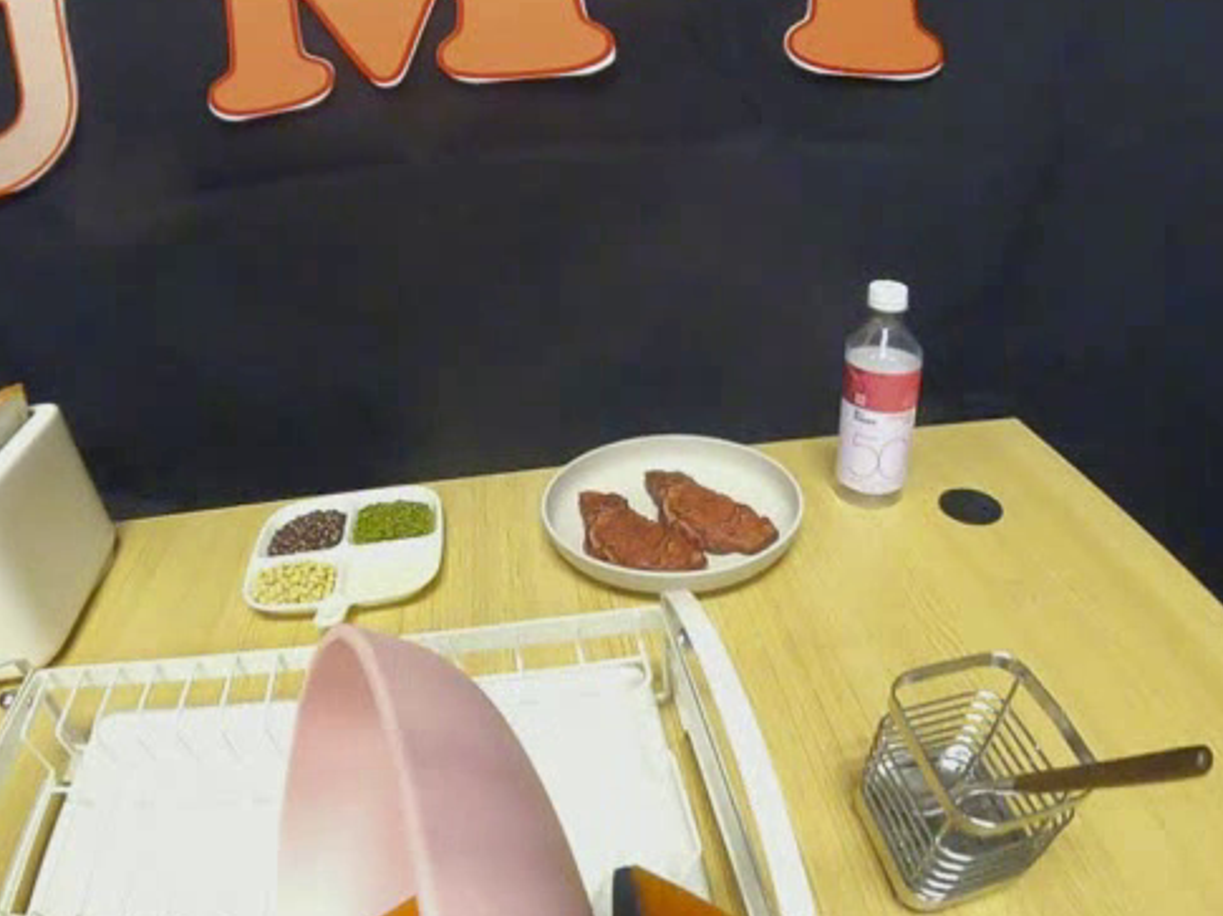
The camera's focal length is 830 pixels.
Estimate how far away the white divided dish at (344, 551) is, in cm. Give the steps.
True size ≈ 15.9 cm
Edges: (244, 569), (442, 544)
Size in the image = √((442 − 244)² + (569 − 544)²) = 200 px
Distance = focal length × true size / size in the image = 830 × 15.9 / 200 = 66.0 cm
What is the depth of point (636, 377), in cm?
77.0
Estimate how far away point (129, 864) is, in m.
0.374
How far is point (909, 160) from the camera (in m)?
0.629
